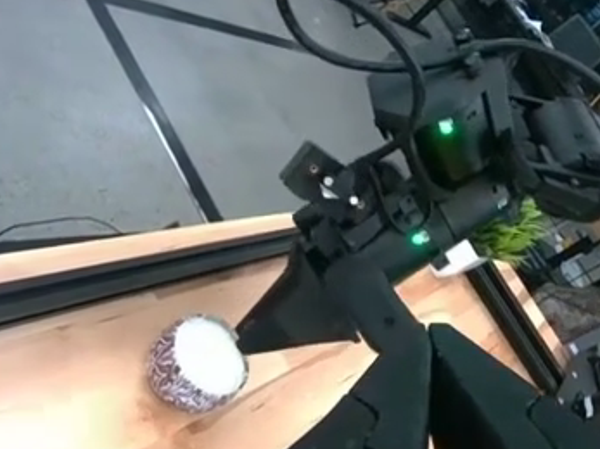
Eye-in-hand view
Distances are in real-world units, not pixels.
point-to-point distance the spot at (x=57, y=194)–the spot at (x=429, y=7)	11.8 feet
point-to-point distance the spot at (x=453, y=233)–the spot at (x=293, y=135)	6.9 feet
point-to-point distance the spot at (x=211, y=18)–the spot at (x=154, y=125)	2.8 feet
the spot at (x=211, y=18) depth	8.3 feet
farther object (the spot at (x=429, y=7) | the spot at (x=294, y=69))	the spot at (x=429, y=7)
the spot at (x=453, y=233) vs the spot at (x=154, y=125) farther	the spot at (x=154, y=125)
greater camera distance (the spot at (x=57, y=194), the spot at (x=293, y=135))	the spot at (x=293, y=135)
